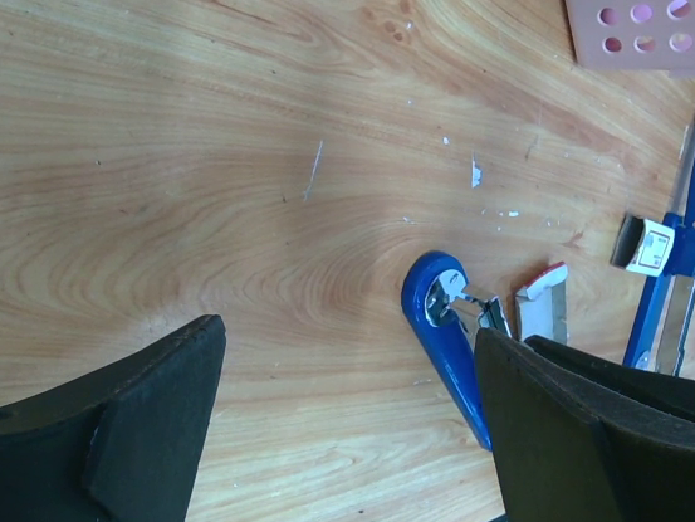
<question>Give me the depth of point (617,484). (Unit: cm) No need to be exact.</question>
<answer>About 7 cm from the camera.</answer>
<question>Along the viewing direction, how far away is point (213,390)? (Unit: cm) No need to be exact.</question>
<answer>14 cm.</answer>
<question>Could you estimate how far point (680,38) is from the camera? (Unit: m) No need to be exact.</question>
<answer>Somewhere near 0.22 m.</answer>
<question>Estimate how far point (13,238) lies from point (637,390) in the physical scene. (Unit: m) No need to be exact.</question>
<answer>Roughly 0.20 m in a straight line.</answer>
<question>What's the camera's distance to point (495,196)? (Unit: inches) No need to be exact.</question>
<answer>Looks like 10 in.</answer>
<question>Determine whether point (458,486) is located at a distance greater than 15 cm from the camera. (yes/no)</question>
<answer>yes</answer>
